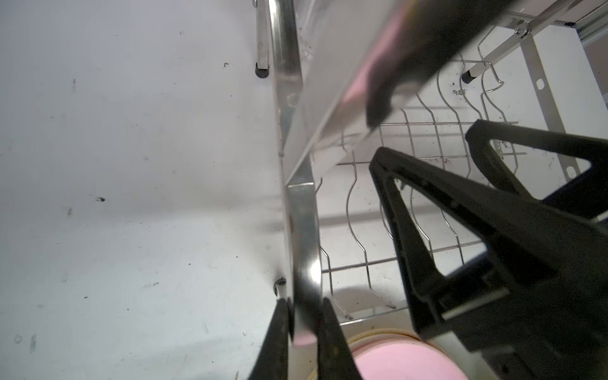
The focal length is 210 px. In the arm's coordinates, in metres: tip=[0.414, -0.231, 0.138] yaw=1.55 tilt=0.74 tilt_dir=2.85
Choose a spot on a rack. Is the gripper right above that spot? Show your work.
Rack: pixel (301, 214)
Going straight down, the gripper lands at: (301, 308)
Error right in the picture ≈ -0.007 m
Error up in the picture ≈ 0.036 m
Picture right, in the arm's axes = (cos(yaw), sin(yaw)) = (cos(1.55), sin(1.55)) = (0.021, 1.000)
Picture up, in the arm's axes = (-sin(yaw), cos(yaw)) = (-1.000, 0.021)
Move = error right × picture right + error up × picture up = -0.007 × (0.021, 1.000) + 0.036 × (-1.000, 0.021) = (-0.036, -0.006) m
New position = tip + move = (0.414, -0.231) + (-0.036, -0.006) = (0.378, -0.237) m
Length of the move = √((-0.036)² + (-0.006)²) = 0.036 m
Lined up (within 0.02 m)? 0.036 ≥ 0.02, so no
